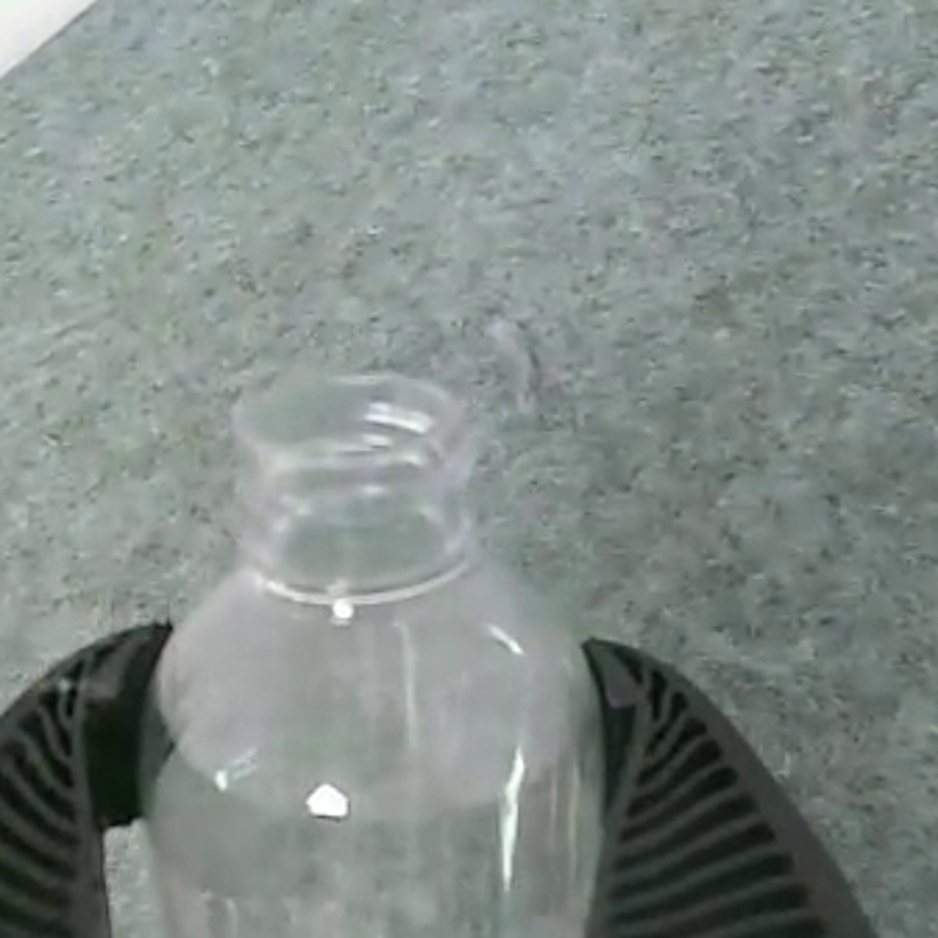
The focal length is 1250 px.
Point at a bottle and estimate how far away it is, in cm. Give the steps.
Location: (374, 733)
Opposite edges: (146, 745), (602, 745)
Size in the image = 602 - 146 = 456 px
Physical size: about 4.3 cm
Distance from the camera = focal length * physical size / size in the image = 1250 * 4.3 / 456 = 11.8 cm
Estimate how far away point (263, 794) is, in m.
0.114
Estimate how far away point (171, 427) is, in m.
0.353
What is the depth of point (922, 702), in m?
0.250
